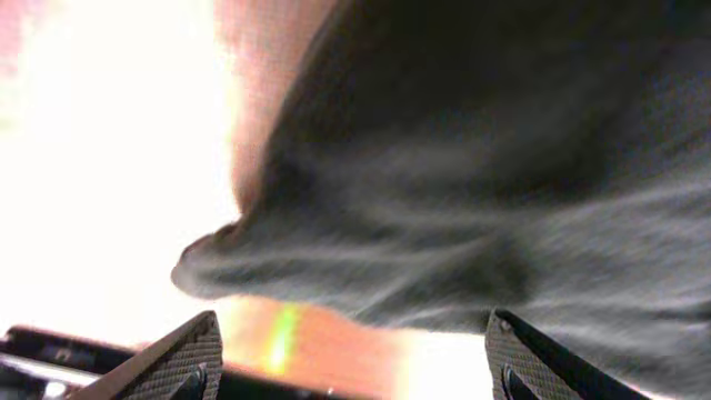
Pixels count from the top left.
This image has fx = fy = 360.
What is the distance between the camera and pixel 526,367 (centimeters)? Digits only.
7.5

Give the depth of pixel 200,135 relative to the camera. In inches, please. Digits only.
3.2

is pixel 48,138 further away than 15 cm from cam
no

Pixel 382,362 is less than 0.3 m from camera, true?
yes

